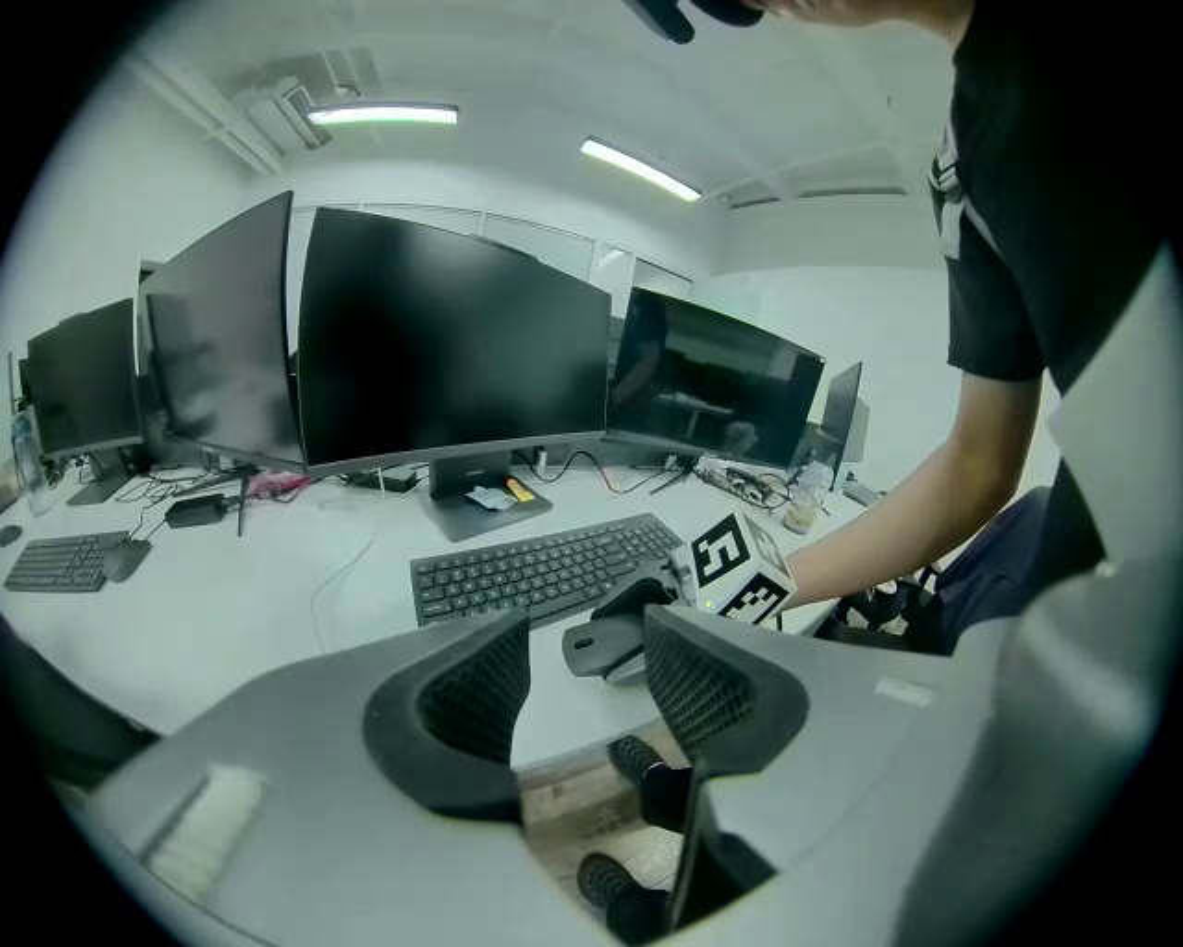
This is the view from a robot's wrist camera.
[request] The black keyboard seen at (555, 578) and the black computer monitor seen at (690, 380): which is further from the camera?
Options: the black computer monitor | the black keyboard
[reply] the black computer monitor
